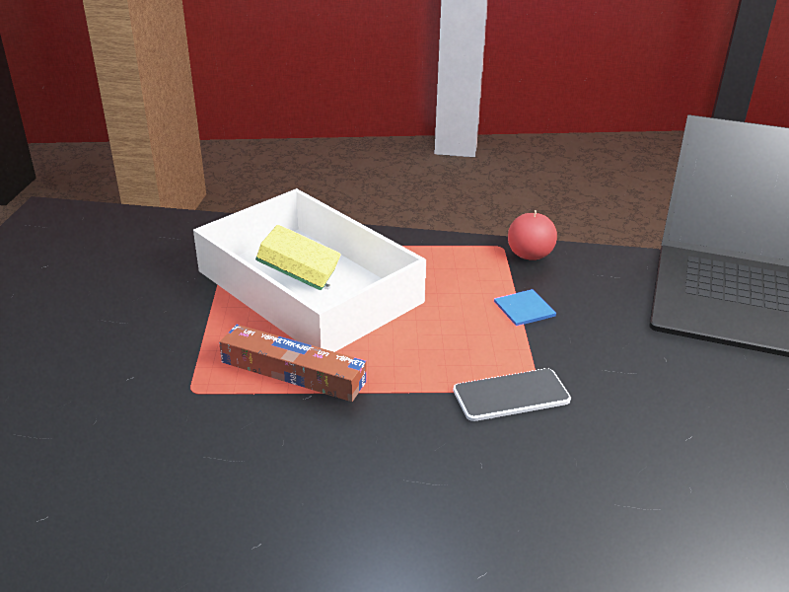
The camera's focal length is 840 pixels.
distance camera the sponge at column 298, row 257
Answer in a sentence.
The estimated depth of the sponge at column 298, row 257 from the camera is 1.26 metres.
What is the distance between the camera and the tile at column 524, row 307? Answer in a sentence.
The estimated depth of the tile at column 524, row 307 from the camera is 1.25 metres.
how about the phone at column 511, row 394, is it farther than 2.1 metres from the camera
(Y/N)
N.
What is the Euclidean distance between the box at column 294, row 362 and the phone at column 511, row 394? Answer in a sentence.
The distance of the box at column 294, row 362 from the phone at column 511, row 394 is about 0.28 metres.
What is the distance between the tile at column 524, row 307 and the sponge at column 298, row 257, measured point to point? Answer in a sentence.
The estimated distance from the sponge at column 298, row 257 to the tile at column 524, row 307 is 0.34 metres.
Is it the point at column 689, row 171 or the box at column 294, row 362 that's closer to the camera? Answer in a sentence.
Between the point at column 689, row 171 and the box at column 294, row 362, the one that comes first in depth is the box at column 294, row 362.
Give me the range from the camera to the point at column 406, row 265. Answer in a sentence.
The distance between the lens and the point at column 406, row 265 is 1.25 metres.
